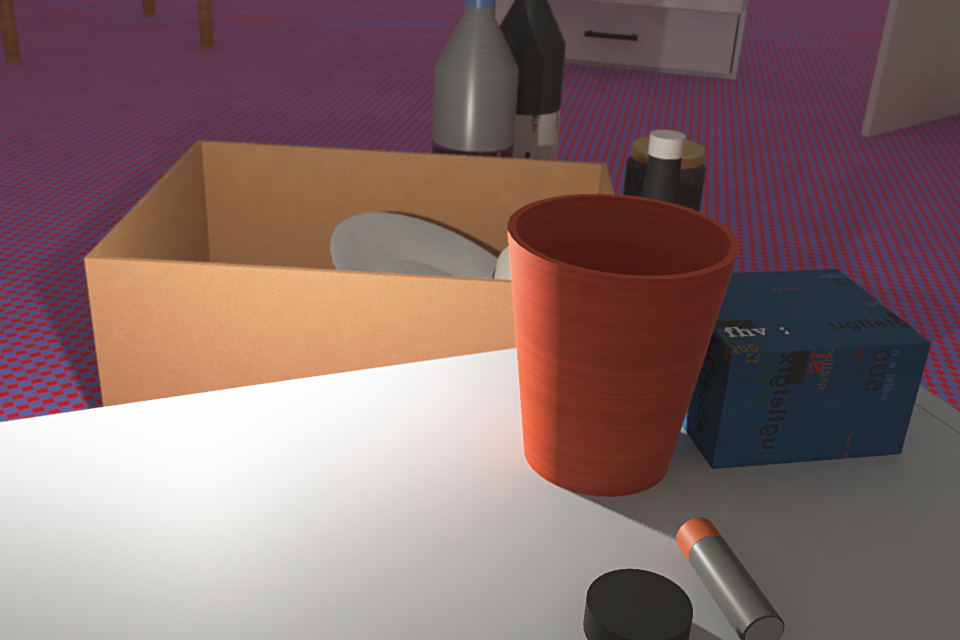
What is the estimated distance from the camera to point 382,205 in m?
1.033

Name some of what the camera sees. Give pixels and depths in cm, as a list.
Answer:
- cap (636, 607): 32.0 cm
- box (804, 373): 39.8 cm

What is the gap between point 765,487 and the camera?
1.317ft

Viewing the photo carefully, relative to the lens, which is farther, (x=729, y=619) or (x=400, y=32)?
(x=400, y=32)

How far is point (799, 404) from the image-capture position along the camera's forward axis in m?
0.404

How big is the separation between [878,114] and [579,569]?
162.8 centimetres

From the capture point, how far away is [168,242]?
3.027ft

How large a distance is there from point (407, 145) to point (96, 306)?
2.977 ft

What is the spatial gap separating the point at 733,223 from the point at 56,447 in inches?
43.50

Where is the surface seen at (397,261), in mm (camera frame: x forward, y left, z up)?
(933, 74, 53)

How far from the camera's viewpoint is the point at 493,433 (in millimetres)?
426

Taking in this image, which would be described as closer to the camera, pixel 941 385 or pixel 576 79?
pixel 941 385

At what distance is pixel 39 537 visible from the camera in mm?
353

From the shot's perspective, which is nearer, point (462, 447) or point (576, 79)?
point (462, 447)

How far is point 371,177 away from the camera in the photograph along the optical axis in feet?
3.348

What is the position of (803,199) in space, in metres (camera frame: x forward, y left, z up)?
(1.474, -0.461, 0.172)

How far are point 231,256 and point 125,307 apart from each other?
0.306 meters

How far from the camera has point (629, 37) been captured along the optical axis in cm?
211.3
